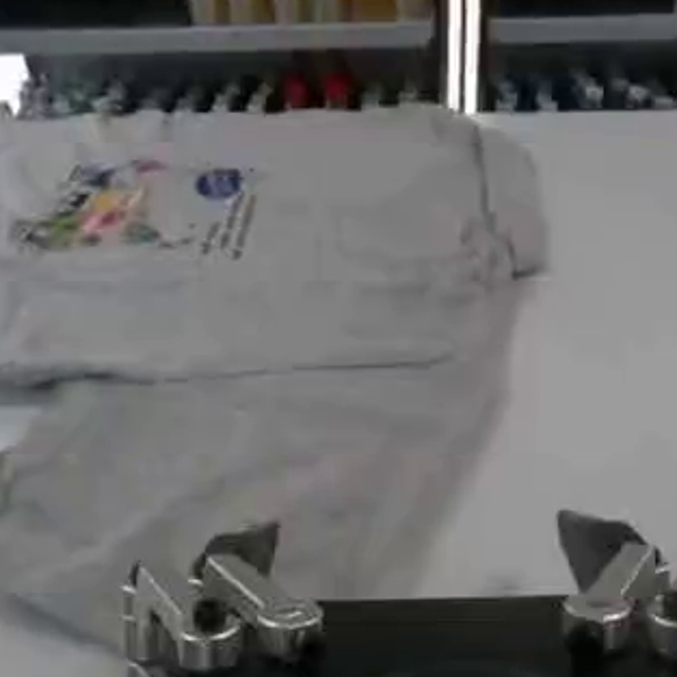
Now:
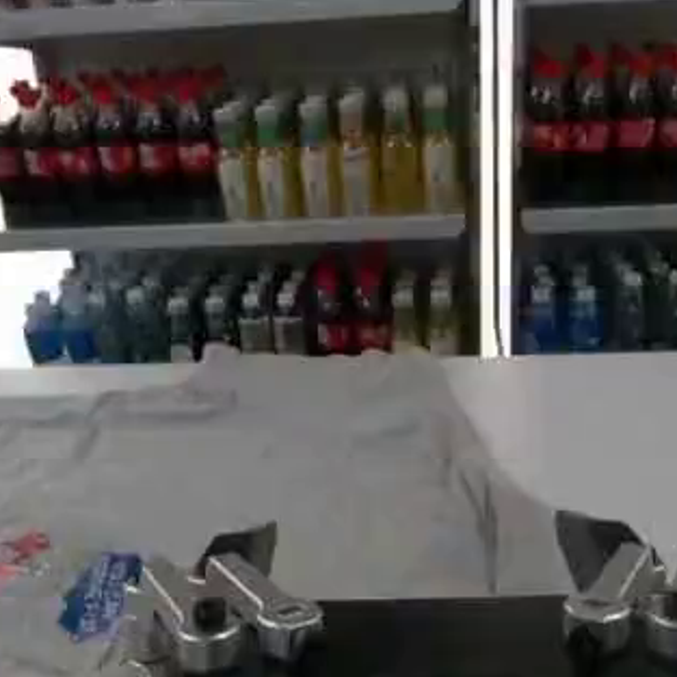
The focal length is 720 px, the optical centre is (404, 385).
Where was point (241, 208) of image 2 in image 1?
[206, 11]
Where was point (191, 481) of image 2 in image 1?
[208, 192]
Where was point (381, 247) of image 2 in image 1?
[349, 57]
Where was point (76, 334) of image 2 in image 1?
hidden
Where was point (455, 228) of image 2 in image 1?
[423, 35]
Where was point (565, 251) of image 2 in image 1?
[530, 71]
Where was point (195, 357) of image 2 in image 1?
hidden
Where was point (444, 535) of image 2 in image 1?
[426, 219]
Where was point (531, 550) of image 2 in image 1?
[495, 226]
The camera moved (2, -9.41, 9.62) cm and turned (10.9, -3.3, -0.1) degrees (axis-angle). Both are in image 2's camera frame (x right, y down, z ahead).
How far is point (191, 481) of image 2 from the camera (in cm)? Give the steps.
Same point in image 1: (208, 192)
Lens distortion: small
Without the rotation = (208, 192) rotated by (-10.9, 3.3, 0.1) degrees = (258, 335)
Disparity in y = 335 - 481 = -146 px
Pixels from centre = 335 - 385 = -50 px
Depth = (focal length * move down - pixels from centre * move ahead) / disparity = (720 * (-9.41) - (-50) * 9.62) / (-146) = (-6775.2 - (-481)) / (-146) = -6294.2 / (-146) = 43.1 cm
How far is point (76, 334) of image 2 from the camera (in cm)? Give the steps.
Same point in image 1: hidden, so can't triangulate
Depth by eye: about 138.7 cm
